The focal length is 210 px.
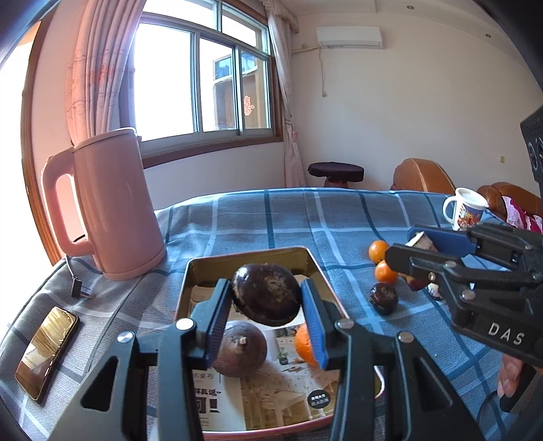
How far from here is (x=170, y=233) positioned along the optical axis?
1.283 feet

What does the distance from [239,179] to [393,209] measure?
148.5cm

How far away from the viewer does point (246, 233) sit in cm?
37.5

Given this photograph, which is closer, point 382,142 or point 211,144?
point 211,144

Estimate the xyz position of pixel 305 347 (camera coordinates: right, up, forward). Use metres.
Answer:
(0.033, -0.095, 0.149)

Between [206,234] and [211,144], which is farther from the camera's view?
[211,144]

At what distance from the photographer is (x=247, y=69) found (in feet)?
5.349

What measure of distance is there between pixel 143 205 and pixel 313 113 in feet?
8.244

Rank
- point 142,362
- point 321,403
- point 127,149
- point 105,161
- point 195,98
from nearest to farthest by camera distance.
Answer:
point 142,362 → point 321,403 → point 105,161 → point 127,149 → point 195,98

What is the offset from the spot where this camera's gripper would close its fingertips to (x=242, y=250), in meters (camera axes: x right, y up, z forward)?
(-0.039, 0.004, 0.215)

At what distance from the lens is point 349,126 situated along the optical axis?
6.865ft

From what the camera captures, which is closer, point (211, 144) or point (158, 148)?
point (158, 148)

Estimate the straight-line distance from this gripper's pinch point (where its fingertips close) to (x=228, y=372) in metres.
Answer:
0.079

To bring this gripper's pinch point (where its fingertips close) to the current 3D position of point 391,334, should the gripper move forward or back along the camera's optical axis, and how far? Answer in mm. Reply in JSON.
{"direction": "forward", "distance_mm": 42}

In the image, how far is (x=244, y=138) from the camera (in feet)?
5.590

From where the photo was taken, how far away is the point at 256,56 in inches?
63.10

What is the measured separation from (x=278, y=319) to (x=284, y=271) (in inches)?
1.16

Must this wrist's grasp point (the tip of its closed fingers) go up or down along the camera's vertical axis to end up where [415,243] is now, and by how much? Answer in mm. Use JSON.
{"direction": "up", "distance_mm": 27}

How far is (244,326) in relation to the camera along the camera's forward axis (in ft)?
0.508

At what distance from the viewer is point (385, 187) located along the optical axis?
2.176 m

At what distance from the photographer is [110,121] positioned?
2.003 ft

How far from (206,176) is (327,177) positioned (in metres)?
1.297

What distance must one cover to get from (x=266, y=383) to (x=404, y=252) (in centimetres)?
15.1

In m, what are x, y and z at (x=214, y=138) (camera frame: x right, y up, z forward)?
(-0.389, 0.720, 1.457)

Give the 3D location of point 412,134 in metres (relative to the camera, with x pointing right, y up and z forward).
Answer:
(1.682, 1.123, 1.738)

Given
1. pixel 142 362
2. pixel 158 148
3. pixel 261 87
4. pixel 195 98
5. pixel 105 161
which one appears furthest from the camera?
pixel 261 87

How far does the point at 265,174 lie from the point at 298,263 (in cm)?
194.1
